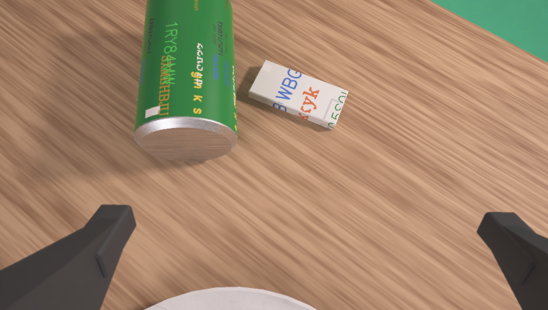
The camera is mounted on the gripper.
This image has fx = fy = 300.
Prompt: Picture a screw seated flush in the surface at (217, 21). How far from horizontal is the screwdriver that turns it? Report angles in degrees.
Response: about 45°

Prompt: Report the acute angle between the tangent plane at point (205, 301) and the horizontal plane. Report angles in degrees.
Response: about 34°

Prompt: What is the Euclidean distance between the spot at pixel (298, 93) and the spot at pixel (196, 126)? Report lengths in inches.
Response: about 4.0 inches

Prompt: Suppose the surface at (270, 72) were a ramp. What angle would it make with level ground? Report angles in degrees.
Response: about 0°

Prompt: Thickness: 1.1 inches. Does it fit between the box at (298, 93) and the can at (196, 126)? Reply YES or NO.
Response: NO

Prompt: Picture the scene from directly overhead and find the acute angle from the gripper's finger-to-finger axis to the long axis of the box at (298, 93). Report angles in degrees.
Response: about 22°

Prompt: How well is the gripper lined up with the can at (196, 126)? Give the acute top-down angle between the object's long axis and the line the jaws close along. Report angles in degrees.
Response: about 85°

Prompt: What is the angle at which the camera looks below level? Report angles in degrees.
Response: about 69°

